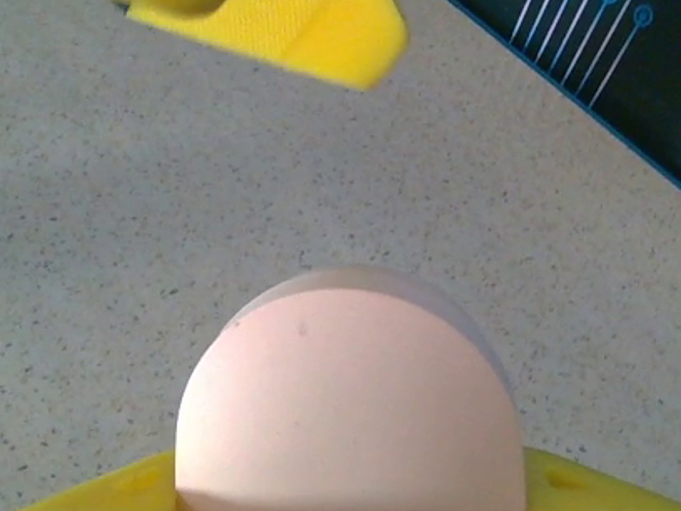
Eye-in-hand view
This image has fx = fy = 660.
Operator: distance from camera to the case @ [351, 456] (mm)? Leave out the unit.
Robot: 70
Operator: Depth to the point at [99, 269], please. Give it in mm. Leave out the unit.
Robot: 397
Operator: How far away does the point at [523, 273] sit from the point where this was shot (mm)? Leave out the unit.
Robot: 452
Operator: Of the point at [187, 378] and the point at [401, 89], which is a longer way from the camera?
Robot: point at [401, 89]
